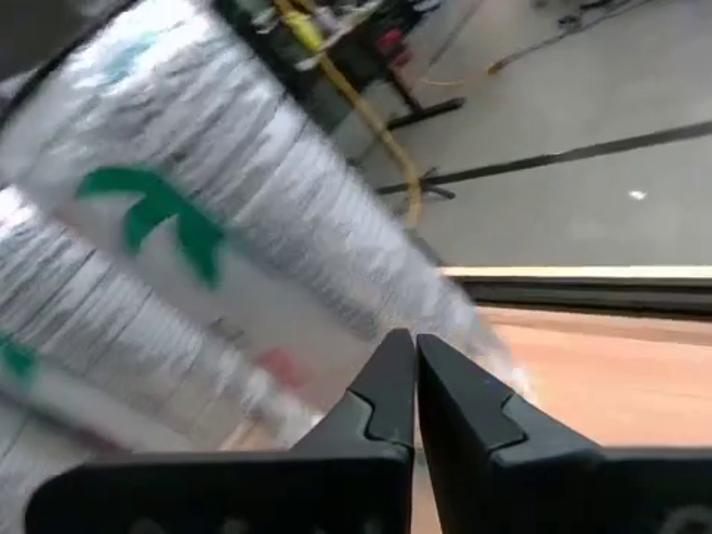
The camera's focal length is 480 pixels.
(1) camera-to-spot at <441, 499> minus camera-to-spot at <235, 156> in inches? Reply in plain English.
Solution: I'd say -3.3 inches.
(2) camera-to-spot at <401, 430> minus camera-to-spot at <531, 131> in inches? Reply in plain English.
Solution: I'd say -81.6 inches.
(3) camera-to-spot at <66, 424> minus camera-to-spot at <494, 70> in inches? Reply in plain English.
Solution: I'd say -105.3 inches.
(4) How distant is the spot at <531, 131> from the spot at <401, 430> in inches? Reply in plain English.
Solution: Close to 90.8 inches.
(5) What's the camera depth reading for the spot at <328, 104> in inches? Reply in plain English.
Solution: Somewhere near 146.6 inches.
